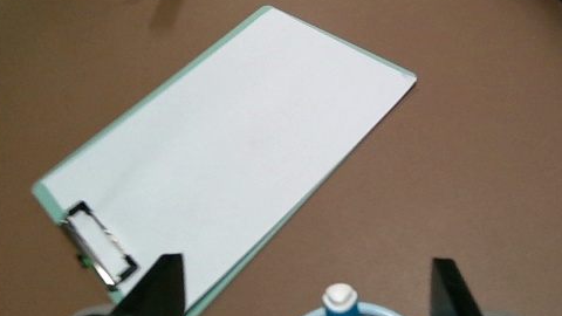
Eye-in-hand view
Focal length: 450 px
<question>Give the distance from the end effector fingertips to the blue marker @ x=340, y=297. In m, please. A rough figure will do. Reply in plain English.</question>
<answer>Measured from the fingertips, the blue marker @ x=340, y=297 is 0.04 meters away.</answer>
